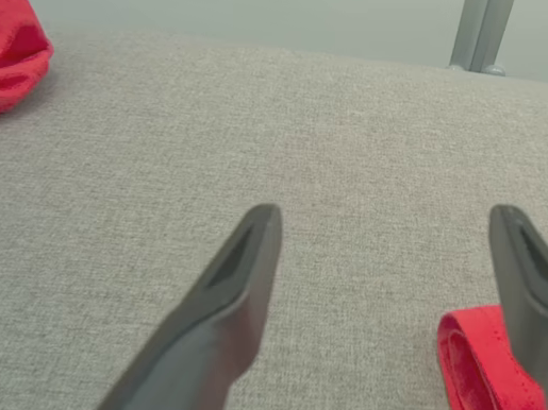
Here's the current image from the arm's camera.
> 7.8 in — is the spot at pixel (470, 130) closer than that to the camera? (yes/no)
no
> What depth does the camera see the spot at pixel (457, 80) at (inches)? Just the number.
15.6
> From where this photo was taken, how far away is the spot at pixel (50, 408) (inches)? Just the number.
7.4
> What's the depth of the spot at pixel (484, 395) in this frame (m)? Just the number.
0.173
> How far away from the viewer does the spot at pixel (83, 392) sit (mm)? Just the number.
191
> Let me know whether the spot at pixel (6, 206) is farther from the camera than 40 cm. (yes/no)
no
